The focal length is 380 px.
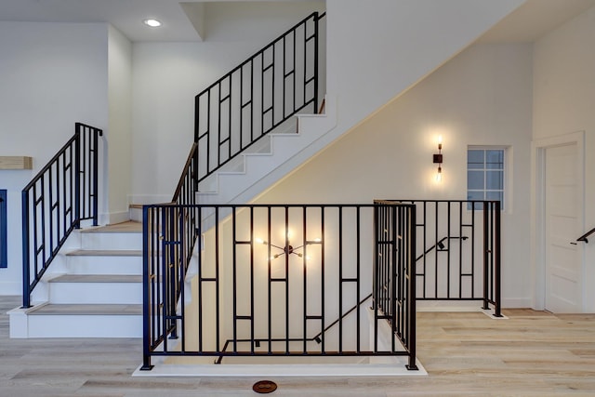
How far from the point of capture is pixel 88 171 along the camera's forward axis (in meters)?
4.34

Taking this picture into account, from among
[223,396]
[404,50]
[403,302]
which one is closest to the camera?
[223,396]

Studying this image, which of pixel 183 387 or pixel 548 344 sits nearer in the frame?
pixel 183 387

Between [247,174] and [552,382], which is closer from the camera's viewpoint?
[552,382]

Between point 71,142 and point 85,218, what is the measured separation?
0.80 m

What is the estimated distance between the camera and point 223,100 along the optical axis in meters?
4.69

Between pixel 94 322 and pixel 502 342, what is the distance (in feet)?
10.3

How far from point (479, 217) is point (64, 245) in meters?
4.89

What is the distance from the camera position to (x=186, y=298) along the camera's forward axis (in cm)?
330

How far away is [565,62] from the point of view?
176 inches

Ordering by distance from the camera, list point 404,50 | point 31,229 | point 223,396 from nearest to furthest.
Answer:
1. point 223,396
2. point 404,50
3. point 31,229

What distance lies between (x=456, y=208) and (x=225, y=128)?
325cm

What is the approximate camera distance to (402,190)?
5086 mm

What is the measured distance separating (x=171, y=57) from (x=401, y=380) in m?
4.56

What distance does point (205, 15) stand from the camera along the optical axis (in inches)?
194

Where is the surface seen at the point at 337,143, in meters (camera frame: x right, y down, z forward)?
(0.53, -0.72, 5.03)

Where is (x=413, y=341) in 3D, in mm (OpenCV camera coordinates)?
(726, 898, 2408)

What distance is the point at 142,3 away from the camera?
395 cm

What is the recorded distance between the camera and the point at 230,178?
3.71m

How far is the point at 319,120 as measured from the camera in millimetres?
3598

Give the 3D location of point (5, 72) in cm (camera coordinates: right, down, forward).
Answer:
(-339, -145, 445)

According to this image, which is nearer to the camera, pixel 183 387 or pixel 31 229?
pixel 183 387

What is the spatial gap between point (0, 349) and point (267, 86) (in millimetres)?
3830
